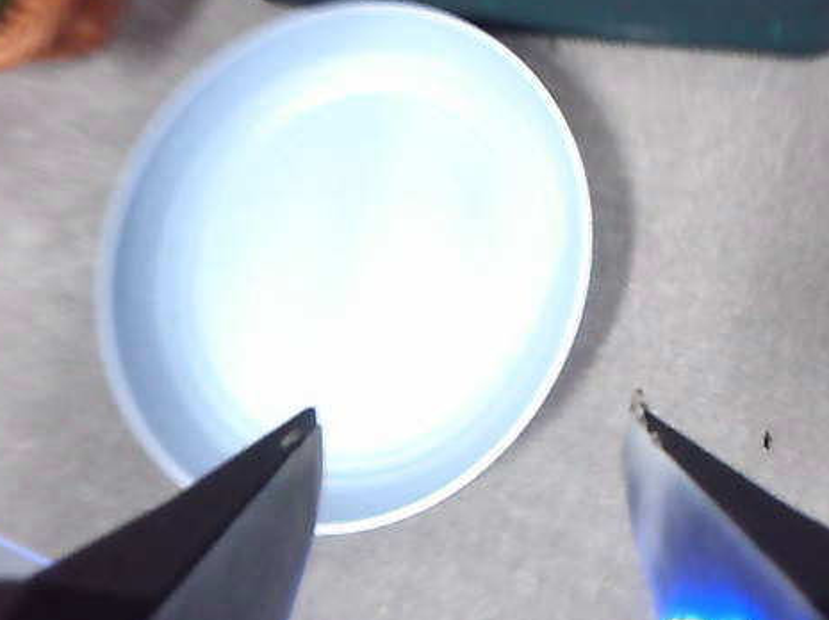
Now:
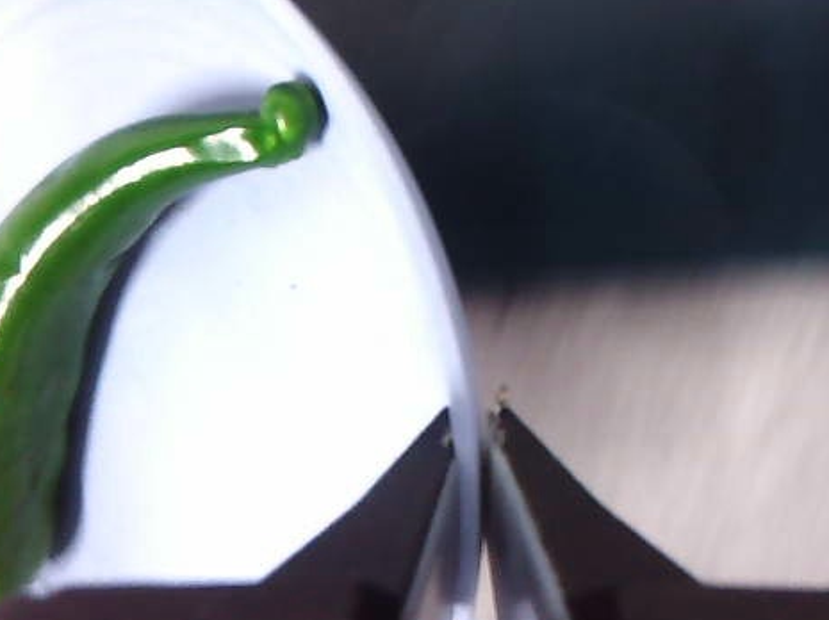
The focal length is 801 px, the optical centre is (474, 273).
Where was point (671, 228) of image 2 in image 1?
[683, 7]
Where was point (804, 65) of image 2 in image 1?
out of view
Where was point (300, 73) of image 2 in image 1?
out of view
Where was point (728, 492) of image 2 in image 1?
[668, 182]
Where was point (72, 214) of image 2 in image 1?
out of view
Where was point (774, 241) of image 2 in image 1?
[747, 24]
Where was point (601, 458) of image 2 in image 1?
[586, 153]
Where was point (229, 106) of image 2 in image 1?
out of view
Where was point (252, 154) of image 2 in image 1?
out of view
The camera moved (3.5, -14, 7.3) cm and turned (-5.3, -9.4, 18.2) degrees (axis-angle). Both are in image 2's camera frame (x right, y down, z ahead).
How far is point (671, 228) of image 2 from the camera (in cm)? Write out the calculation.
Match in image 1: (683, 7)
Lens distortion: small
Without the rotation = (683, 7) rotated by (5.3, 9.4, -18.2) degrees = (723, -173)
Shift in y = -173 - 228 = -401 px
Pixels from centre = -173 - 273 = -446 px
Depth = (focal length · move down - pixels from centre · move ahead) / shift = (801 · (-14) - (-446) · 7.3) / (-401) = (-11214 - (-3255.8)) / (-401) = -7958.2 / (-401) = 19.8 cm
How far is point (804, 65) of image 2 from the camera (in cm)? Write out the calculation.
Match in image 1: out of view, so can't triangulate
Depth ≈ 18.4 cm
